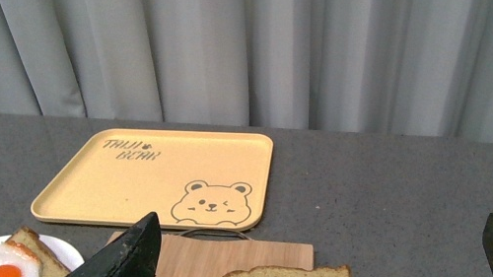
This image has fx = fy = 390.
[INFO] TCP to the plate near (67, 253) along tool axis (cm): 22.3
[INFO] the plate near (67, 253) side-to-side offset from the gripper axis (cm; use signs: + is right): -23.9
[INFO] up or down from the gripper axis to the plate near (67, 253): down
